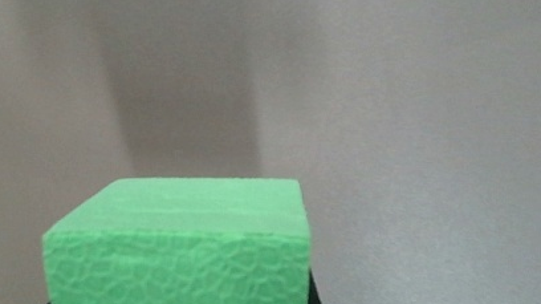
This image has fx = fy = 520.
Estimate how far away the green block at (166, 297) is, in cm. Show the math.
Physical size ≈ 6.0 cm
Edges: (49, 297), (306, 297)
Apparent size = 306 − 49 = 257 px
Depth = focal length × physical size ÷ apparent size = 520 × 6.0 ÷ 257 = 12.1 cm
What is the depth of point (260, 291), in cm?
11.2
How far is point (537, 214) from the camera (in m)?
0.238
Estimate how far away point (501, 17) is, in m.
0.230
